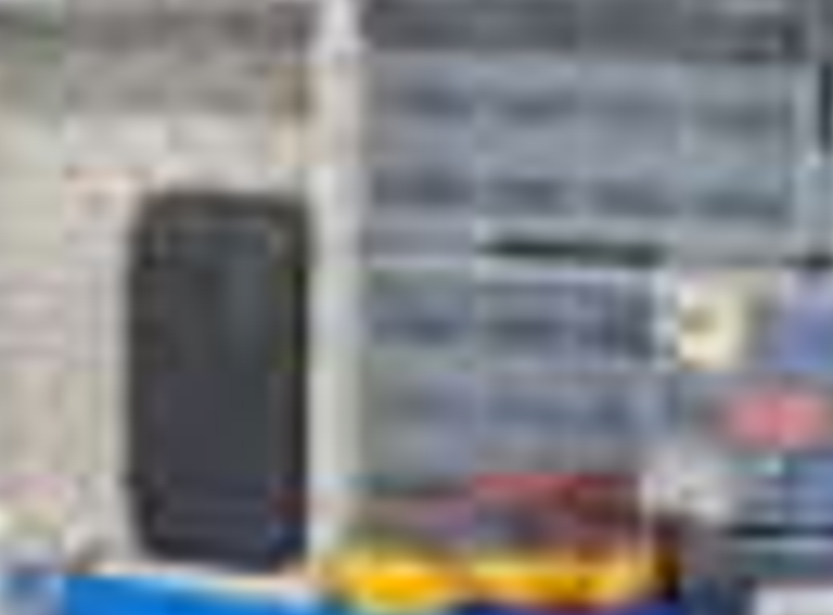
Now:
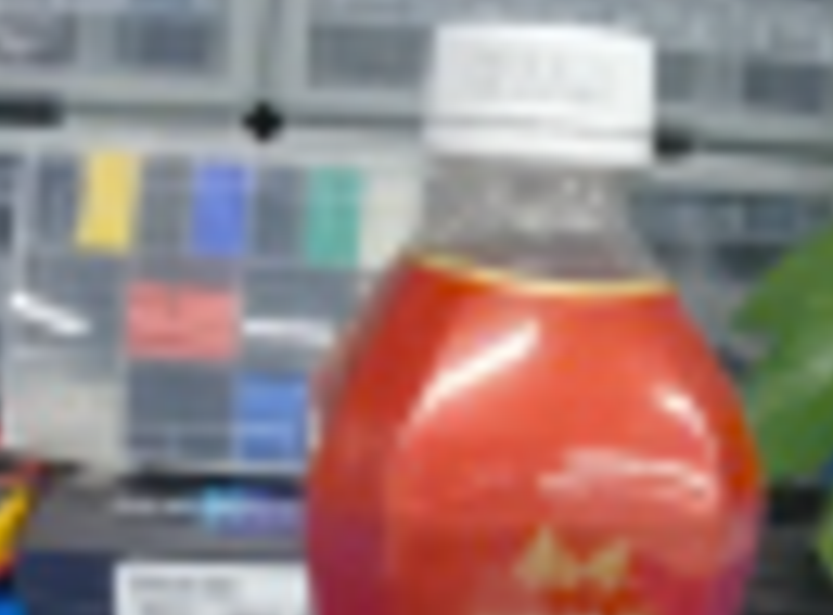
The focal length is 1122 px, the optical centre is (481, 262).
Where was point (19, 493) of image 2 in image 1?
[649, 540]
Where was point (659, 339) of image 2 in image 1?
out of view
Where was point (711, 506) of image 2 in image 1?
out of view
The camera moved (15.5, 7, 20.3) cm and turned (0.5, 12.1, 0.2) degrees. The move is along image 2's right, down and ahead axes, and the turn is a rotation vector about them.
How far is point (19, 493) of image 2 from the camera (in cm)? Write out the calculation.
Same point in image 1: (649, 540)
Lens distortion: too large to triangulate
Depth ≈ 43.6 cm
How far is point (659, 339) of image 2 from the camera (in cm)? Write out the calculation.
Same point in image 1: out of view, so can't triangulate
Depth ≈ 13.9 cm
